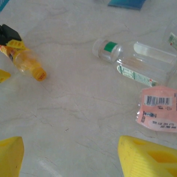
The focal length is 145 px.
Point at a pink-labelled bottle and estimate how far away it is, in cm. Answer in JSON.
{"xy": [163, 114], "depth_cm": 20.1}
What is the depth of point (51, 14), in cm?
46.5
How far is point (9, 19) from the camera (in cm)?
55.0
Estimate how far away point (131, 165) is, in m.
0.075
